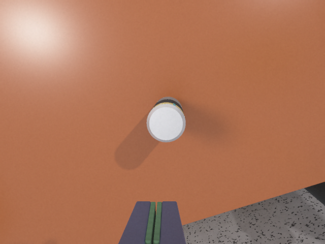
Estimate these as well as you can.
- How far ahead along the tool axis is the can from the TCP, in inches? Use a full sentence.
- Only counting the approach direction, the can is forward of the fingertip plane by 9.0 inches.
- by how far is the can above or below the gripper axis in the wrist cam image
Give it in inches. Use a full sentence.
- Viewed through the wrist-mounted camera, the can is displaced vertically from the gripper's boresight by 0.2 inches up.
